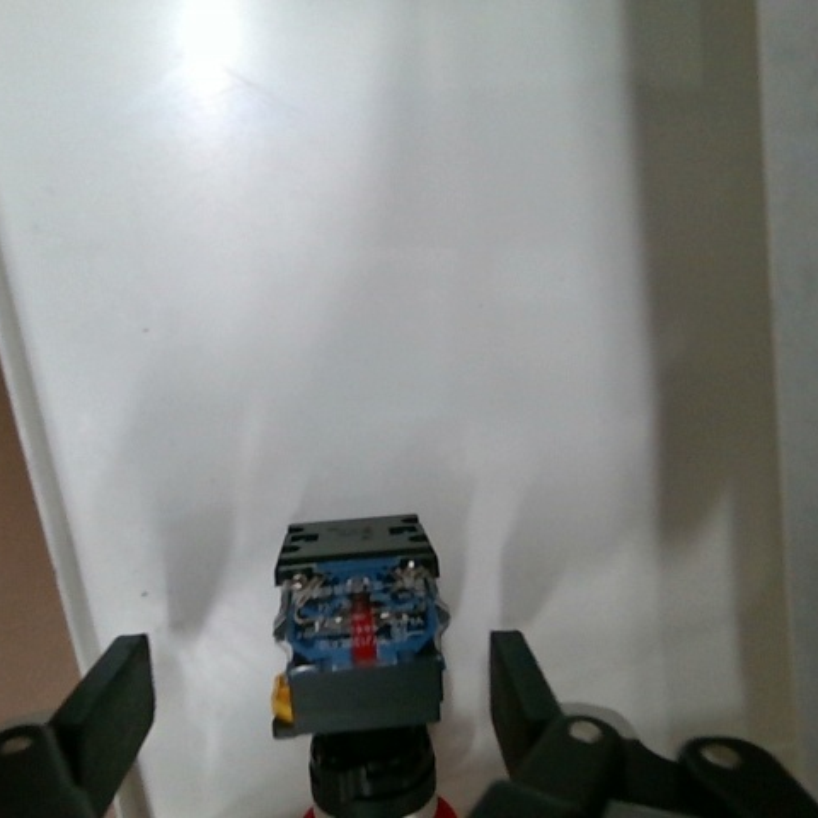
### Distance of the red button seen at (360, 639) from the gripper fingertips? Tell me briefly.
From the end effector fingertips to the red button seen at (360, 639) it is 3.7 cm.

